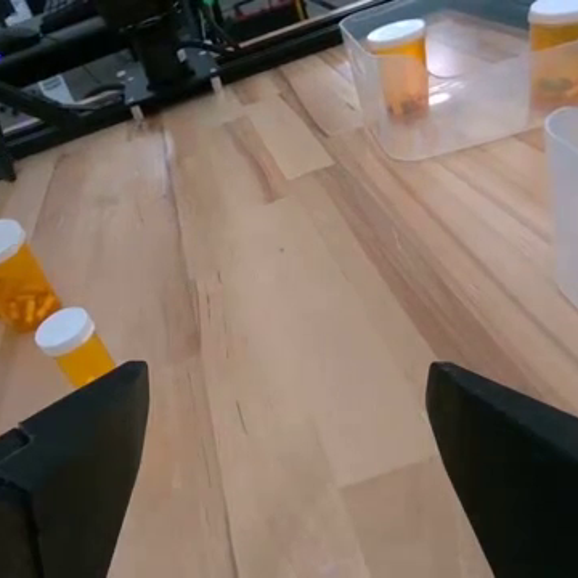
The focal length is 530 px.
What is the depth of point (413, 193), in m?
0.354
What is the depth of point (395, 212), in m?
0.344
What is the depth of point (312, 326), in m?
0.284
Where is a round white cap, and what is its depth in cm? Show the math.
Location: (65, 331)
Opposite edges: (39, 346), (89, 316)
Apparent span = √((89 − 39)² + (346 − 316)²) = 58 px
Actual span ≈ 2.5 cm
Distance from the camera = focal length × actual span ÷ apparent span = 530 × 2.5 ÷ 58 = 22.8 cm
